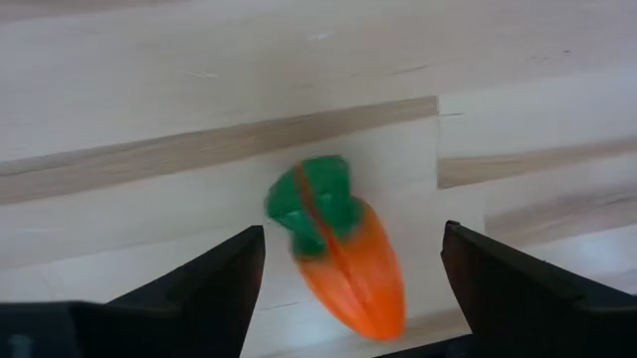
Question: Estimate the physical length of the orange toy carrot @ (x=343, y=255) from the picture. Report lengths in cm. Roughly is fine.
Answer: 7 centimeters

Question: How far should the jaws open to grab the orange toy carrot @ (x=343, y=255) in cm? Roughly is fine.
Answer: 4 centimeters

